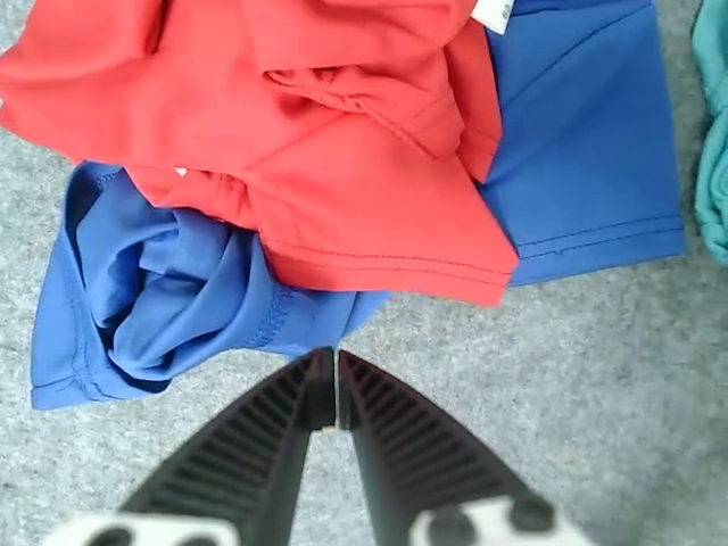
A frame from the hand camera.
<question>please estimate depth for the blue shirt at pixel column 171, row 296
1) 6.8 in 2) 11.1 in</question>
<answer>1</answer>
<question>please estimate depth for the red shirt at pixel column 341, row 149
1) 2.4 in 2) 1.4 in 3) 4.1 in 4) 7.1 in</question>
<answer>4</answer>
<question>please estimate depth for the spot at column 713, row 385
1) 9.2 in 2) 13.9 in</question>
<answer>1</answer>
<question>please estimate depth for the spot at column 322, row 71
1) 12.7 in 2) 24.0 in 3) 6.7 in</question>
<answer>3</answer>
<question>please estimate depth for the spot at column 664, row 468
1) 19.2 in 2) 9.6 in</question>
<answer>2</answer>
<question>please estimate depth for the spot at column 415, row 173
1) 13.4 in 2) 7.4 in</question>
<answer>2</answer>
